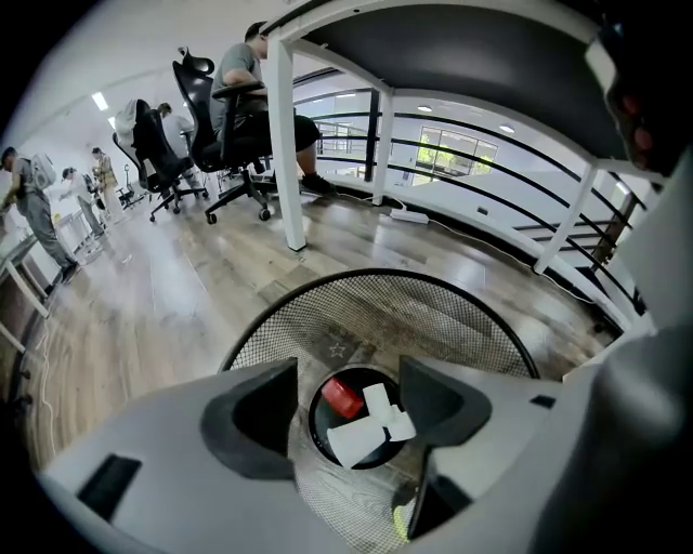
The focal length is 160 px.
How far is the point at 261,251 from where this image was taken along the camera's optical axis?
635 millimetres

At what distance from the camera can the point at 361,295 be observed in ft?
1.610

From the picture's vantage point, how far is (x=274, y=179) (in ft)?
3.550

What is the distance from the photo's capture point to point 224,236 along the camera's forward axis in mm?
728

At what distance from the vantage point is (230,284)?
0.497 meters

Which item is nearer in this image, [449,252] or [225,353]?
[225,353]

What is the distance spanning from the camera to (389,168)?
1040mm

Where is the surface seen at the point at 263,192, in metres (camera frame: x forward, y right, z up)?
(1.052, -0.621, 0.657)

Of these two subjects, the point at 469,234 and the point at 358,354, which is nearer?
the point at 358,354

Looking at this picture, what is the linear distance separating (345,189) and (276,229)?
74.5cm

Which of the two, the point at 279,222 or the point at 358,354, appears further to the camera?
the point at 279,222

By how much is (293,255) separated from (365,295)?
1.074 feet

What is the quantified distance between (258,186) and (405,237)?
1.053m

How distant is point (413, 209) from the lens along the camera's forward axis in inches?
39.79

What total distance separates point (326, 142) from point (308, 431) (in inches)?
70.38

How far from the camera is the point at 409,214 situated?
0.944 metres

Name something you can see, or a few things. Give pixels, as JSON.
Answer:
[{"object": "mesh wall", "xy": [433, 314]}]

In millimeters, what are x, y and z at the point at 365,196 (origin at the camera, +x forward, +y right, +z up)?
(1164, 136, 642)
